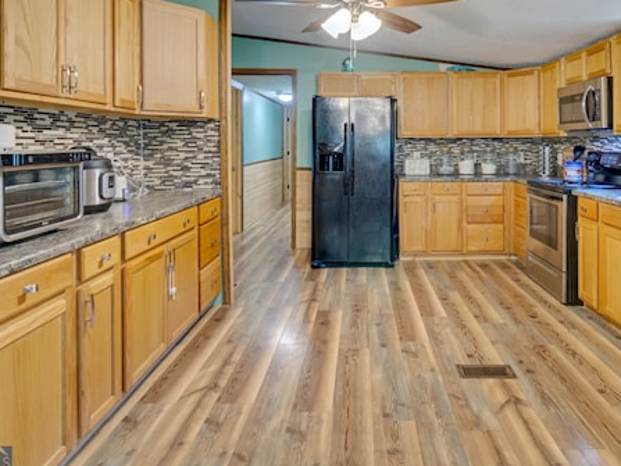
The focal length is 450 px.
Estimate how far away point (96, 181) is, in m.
2.350
